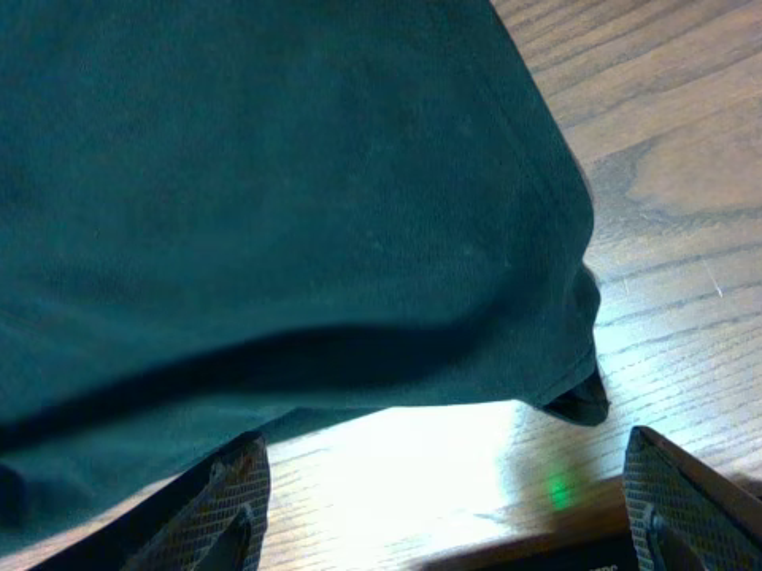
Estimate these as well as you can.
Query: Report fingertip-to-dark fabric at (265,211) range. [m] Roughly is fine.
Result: roughly 0.15 m
